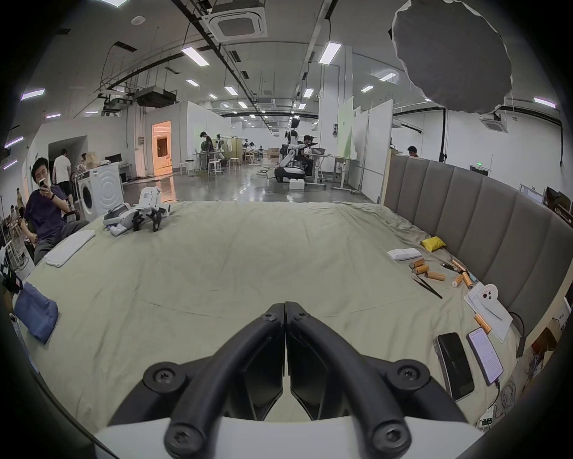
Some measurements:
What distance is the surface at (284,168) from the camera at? Approximately 3.78 metres.
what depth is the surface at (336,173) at It's about 4.64 metres away.
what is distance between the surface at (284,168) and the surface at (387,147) The distance is about 2.29 metres.
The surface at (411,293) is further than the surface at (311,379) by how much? Approximately 0.29 metres.
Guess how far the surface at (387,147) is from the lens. It's 2.08 metres away.
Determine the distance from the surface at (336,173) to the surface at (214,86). Around 5.80 metres.
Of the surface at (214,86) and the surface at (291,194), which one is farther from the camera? The surface at (214,86).
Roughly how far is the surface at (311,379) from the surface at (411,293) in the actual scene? Around 0.44 metres.
